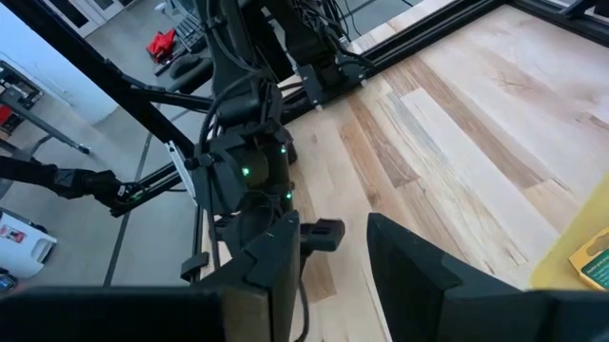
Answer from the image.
[request] Along the camera's optical axis, how much farther is pixel (90, 138) than pixel (24, 253)? A rough figure will do. Write numbers in words.
[reply] four feet
[request] Along the camera's optical axis, how much farther is pixel (16, 88) than pixel (19, 231)? A rough figure will do. Write numbers in words.
[reply] five feet
[request] Along the camera's optical axis, how much farther is pixel (88, 256) than pixel (516, 117)? A rough figure will do. Write numbers in words.
[reply] seven feet
[request] Camera distance of pixel (79, 151)? A rough figure will do. Write numbers in words.
[reply] twelve feet
